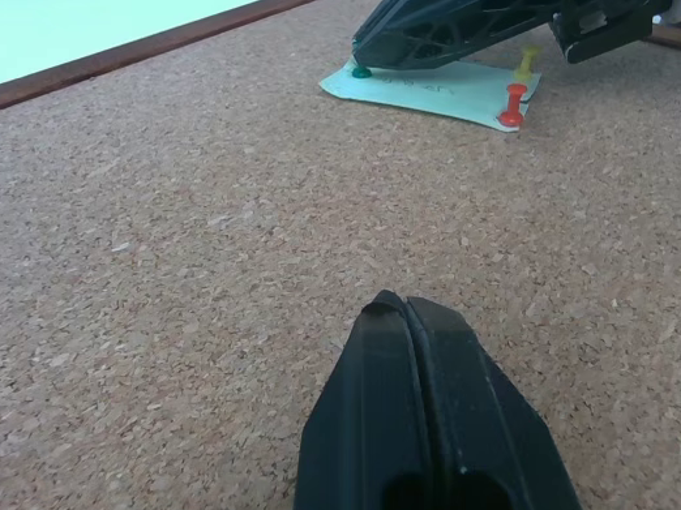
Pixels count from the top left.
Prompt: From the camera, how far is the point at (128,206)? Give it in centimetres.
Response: Around 15.1cm.

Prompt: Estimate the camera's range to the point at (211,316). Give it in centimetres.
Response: Depth: 11.8cm.

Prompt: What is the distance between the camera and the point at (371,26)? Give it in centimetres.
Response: 19.6cm from the camera.

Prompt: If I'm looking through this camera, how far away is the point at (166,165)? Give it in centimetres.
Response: The depth is 16.6cm.

